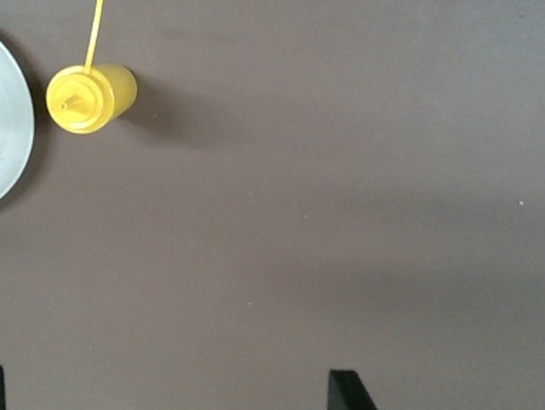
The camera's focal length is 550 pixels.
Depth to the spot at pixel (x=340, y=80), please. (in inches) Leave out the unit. 20.3
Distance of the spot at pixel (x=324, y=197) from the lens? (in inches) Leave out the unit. 21.4
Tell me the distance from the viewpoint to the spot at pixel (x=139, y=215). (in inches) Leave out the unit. 20.9
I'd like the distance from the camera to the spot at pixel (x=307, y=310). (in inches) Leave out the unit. 22.5
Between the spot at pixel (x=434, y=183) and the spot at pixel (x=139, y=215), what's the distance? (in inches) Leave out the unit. 11.3
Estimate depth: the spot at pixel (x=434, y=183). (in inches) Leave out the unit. 21.6
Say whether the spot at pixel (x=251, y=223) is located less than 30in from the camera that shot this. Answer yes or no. Yes
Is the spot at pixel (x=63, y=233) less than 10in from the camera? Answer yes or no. No
